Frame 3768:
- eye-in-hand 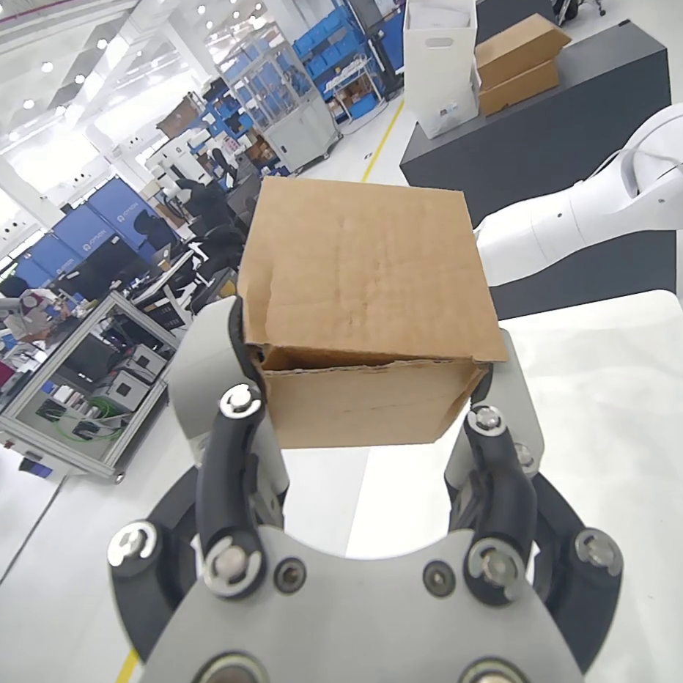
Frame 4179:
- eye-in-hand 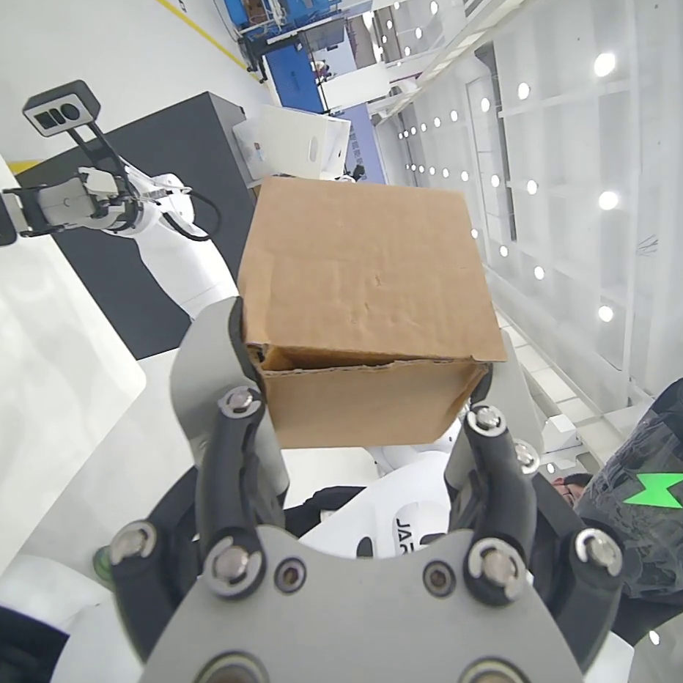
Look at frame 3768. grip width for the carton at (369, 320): 7.8cm
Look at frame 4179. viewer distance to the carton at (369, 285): 11.1cm
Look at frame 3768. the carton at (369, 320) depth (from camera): 10.6cm
